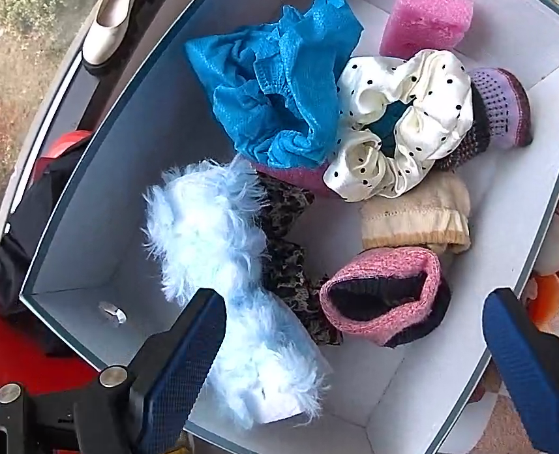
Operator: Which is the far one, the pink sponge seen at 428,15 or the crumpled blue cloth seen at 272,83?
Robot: That's the pink sponge.
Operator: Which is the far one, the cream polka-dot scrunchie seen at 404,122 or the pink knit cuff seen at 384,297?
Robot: That's the pink knit cuff.
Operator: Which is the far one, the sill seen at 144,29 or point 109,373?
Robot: That's the sill seen at 144,29.
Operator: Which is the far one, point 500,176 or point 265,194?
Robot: That's point 500,176.
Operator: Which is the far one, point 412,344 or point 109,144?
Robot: That's point 412,344.
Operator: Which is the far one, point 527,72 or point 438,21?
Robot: That's point 527,72.
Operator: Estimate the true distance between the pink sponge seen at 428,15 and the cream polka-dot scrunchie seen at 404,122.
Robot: 8.4 centimeters or so.
